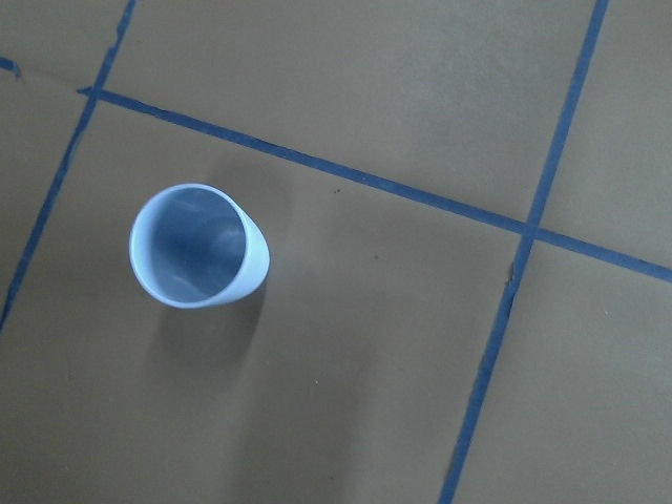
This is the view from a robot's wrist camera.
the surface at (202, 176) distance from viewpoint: 42 centimetres
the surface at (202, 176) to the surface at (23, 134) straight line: 18 centimetres
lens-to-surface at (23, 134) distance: 44 centimetres
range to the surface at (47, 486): 40 centimetres
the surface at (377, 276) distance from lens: 40 centimetres
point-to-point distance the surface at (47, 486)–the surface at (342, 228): 33 centimetres
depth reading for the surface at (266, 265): 39 centimetres
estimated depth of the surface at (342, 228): 40 centimetres
